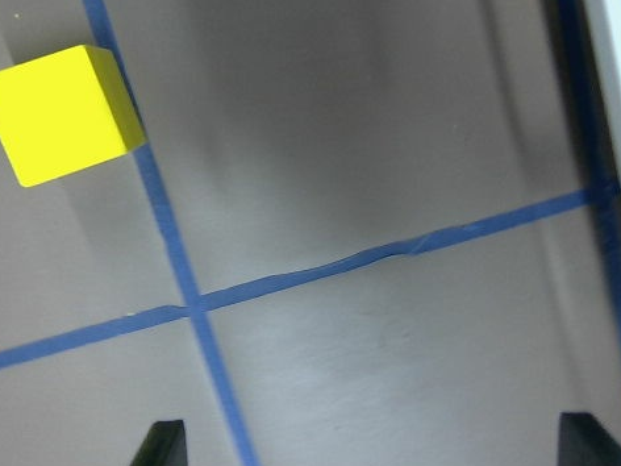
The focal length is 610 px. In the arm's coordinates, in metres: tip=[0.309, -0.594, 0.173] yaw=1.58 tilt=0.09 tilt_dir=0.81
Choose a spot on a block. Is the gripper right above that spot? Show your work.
Block: pixel (61, 111)
Spot straight below the gripper: (325, 263)
Error right in the image ≈ -0.119 m
Error up in the image ≈ 0.085 m
Image right, in the arm's axes = (cos(yaw), sin(yaw)) = (cos(1.58), sin(1.58)) = (-0.009, 1.000)
Image up, in the arm's axes = (-sin(yaw), cos(yaw)) = (-1.000, -0.009)
Move = error right · image right + error up · image up = -0.119 · (-0.009, 1.000) + 0.085 · (-1.000, -0.009) = (-0.084, -0.120) m
New position = tip + move = (0.309, -0.594) + (-0.084, -0.120) = (0.225, -0.714) m
Distance to move = √((-0.084)² + (-0.120)²) = 0.146 m
Lined up (within 0.02 m)? 0.146 ≥ 0.02, so no
